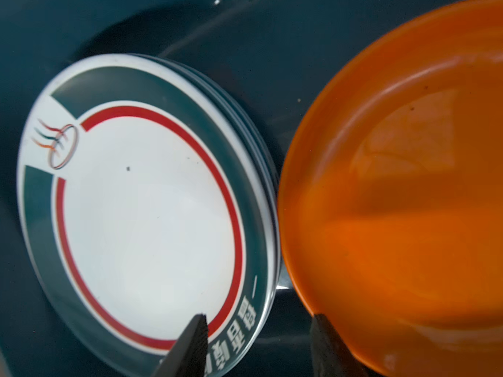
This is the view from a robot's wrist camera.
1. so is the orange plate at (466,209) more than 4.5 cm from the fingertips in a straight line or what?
Yes.
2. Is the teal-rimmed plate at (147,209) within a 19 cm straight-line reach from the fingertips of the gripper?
Yes.
